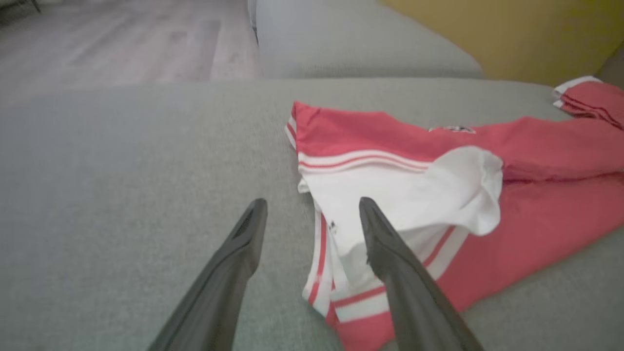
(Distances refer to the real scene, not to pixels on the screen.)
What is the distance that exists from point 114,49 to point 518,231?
189.1 centimetres

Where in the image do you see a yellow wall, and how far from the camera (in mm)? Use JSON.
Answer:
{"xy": [512, 34], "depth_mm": 585}

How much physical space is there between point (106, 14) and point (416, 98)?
260.3 centimetres

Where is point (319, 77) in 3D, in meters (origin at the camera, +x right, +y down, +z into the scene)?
(0.016, -0.235, 0.515)

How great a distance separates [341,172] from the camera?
18.9cm

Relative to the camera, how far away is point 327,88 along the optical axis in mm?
325

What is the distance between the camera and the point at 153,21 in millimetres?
1716

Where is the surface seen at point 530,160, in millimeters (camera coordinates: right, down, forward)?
(203, -24, 213)

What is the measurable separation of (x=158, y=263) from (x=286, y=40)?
619mm

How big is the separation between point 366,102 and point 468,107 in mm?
142

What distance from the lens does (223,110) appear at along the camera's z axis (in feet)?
0.861

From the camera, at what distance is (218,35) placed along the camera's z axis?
5.258 ft

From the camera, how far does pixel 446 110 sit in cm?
30.2

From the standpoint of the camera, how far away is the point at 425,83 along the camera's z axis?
1.235ft

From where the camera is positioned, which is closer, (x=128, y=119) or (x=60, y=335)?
(x=60, y=335)

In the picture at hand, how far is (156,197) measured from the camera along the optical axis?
0.175 m

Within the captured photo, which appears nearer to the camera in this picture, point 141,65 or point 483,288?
point 483,288

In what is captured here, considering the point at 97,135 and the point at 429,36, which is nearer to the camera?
the point at 97,135
